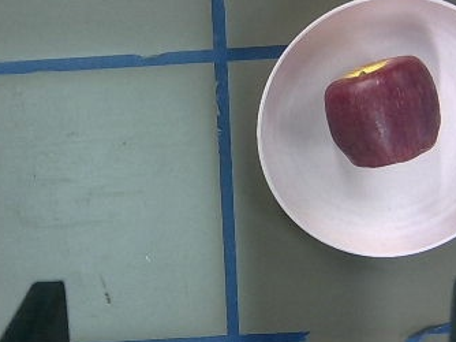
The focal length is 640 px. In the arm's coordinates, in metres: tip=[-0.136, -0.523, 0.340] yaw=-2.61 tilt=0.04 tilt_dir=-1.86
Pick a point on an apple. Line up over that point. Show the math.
Apple: pixel (381, 107)
Where the gripper would land: (224, 111)
Offset right in the picture ≈ 0.099 m
Offset up in the picture ≈ 0.012 m
Picture right, in the arm's axes = (cos(yaw), sin(yaw)) = (cos(-2.61), sin(-2.61)) = (-0.862, -0.507)
Picture up, in the arm's axes = (-sin(yaw), cos(yaw)) = (0.507, -0.862)
Move = offset right × picture right + offset up × picture up = 0.099 × (-0.862, -0.507) + 0.012 × (0.507, -0.862) = (-0.079, -0.061) m
Target = tip + move = (-0.136, -0.523) + (-0.079, -0.061) = (-0.215, -0.584) m
Distance to move = √((-0.079)² + (-0.061)²) = 0.100 m
Lined up already (within 0.02 m)? 0.100 ≥ 0.02, so no
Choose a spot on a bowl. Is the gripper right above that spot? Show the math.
Bowl: pixel (399, 209)
Where the gripper would land: (224, 111)
Offset right in the picture ≈ 0.136 m
Offset up in the picture ≈ -0.081 m
Picture right, in the arm's axes = (cos(yaw), sin(yaw)) = (cos(-2.61), sin(-2.61)) = (-0.862, -0.507)
Picture up, in the arm's axes = (-sin(yaw), cos(yaw)) = (0.507, -0.862)
Move = offset right × picture right + offset up × picture up = 0.136 × (-0.862, -0.507) + (-0.081) × (0.507, -0.862) = (-0.158, 0.001) m
Target = tip + move = (-0.136, -0.523) + (-0.158, 0.001) = (-0.294, -0.522) m
Distance to move = √((-0.158)² + 0.001²) = 0.158 m
Lined up (within 0.02 m)? 0.158 ≥ 0.02, so no
